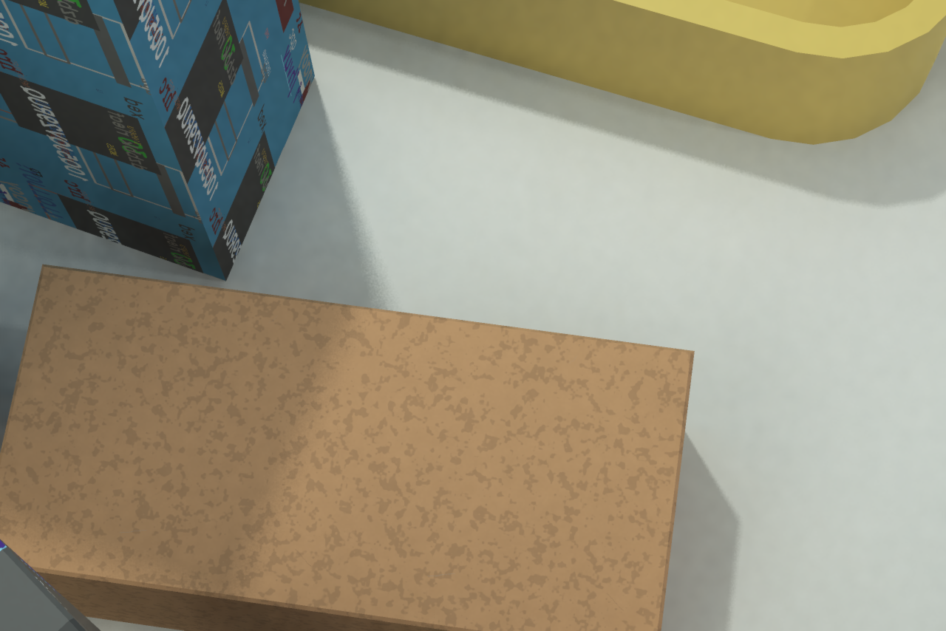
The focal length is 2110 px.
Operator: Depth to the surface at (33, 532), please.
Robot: around 0.448 m
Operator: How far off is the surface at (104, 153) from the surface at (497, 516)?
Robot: around 0.117 m
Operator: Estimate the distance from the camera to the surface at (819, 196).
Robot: around 0.527 m
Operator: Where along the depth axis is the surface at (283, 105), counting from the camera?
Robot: around 0.518 m
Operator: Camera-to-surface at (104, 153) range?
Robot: around 0.462 m
